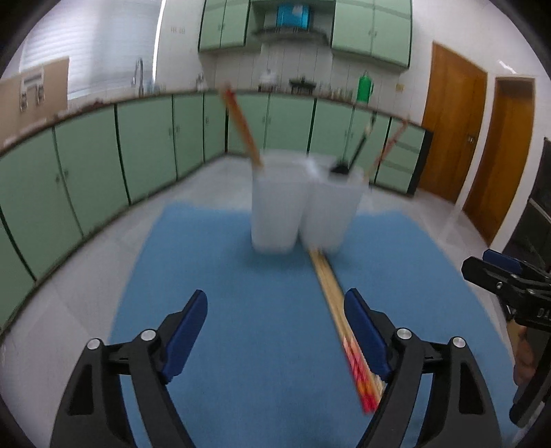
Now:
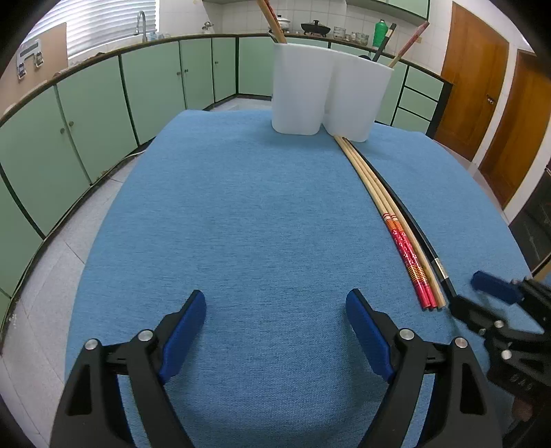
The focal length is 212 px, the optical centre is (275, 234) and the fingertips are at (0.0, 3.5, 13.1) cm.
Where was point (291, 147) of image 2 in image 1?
[267, 271]
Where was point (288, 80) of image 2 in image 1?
[264, 208]
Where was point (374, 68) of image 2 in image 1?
[345, 192]
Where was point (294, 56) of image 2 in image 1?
[269, 188]
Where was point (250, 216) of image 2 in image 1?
[229, 342]
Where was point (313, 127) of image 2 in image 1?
[289, 245]
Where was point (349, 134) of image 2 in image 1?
[324, 245]
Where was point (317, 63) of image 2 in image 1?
[292, 194]
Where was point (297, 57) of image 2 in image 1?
[272, 189]
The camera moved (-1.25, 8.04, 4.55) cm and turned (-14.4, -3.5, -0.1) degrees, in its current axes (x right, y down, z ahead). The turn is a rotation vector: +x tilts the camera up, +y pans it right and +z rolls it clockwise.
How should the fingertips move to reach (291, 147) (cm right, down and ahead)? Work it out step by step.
Same point in image 1: (267, 271)
Lens distortion: too large to triangulate
Depth ≈ 23.4 cm
Right of the camera ≈ 1.9 cm
Down from the camera ≈ -10.2 cm
Offset = (right, down, depth) - fingertips = (1.9, -10.2, 23.4) - (0.0, 3.5, 13.1) = (1.9, -13.7, 10.3) cm
Would closing now pinch that exact spot? no
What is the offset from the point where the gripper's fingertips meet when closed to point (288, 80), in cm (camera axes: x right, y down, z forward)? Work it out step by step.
Same point in image 1: (264, 208)
Lens distortion: too large to triangulate
Depth ≈ 19.3 cm
Right of the camera ≈ 1.4 cm
Down from the camera ≈ -17.5 cm
Offset = (right, down, depth) - fingertips = (1.4, -17.5, 19.3) - (0.0, 3.5, 13.1) = (1.4, -21.0, 6.2) cm
Would closing now pinch that exact spot? no
